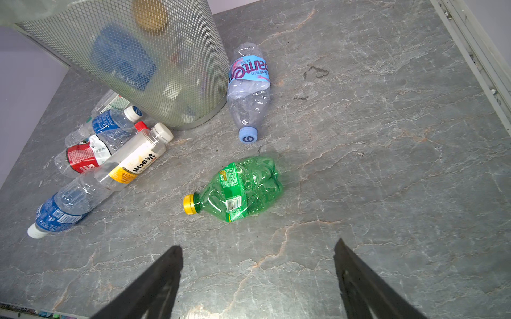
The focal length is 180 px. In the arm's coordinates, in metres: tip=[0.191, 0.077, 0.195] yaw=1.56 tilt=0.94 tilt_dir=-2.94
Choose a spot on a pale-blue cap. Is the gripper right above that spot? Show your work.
Pale-blue cap: pixel (247, 132)
Going straight down, the gripper lands at: (292, 249)
Error right in the picture ≈ -0.056 m
Error up in the picture ≈ 0.165 m
Picture right, in the arm's axes = (cos(yaw), sin(yaw)) = (cos(1.56), sin(1.56)) = (0.011, 1.000)
Picture up, in the arm's axes = (-sin(yaw), cos(yaw)) = (-1.000, 0.011)
Move = error right × picture right + error up × picture up = -0.056 × (0.011, 1.000) + 0.165 × (-1.000, 0.011) = (-0.166, -0.054) m
Target = tip + move = (0.191, 0.077) + (-0.166, -0.054) = (0.025, 0.023) m
Length of the move = √((-0.166)² + (-0.054)²) = 0.175 m
Lined up (within 0.02 m)? 0.175 ≥ 0.02, so no
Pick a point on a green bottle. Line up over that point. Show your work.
Green bottle: pixel (242, 191)
Going straight down, the gripper lands at: (292, 249)
Error right in the picture ≈ -0.066 m
Error up in the picture ≈ 0.075 m
Picture right, in the arm's axes = (cos(yaw), sin(yaw)) = (cos(1.56), sin(1.56)) = (0.011, 1.000)
Picture up, in the arm's axes = (-sin(yaw), cos(yaw)) = (-1.000, 0.011)
Move = error right × picture right + error up × picture up = -0.066 × (0.011, 1.000) + 0.075 × (-1.000, 0.011) = (-0.076, -0.065) m
Target = tip + move = (0.191, 0.077) + (-0.076, -0.065) = (0.115, 0.012) m
Length of the move = √((-0.076)² + (-0.065)²) = 0.100 m
Lined up already (within 0.02 m)? 0.100 ≥ 0.02, so no
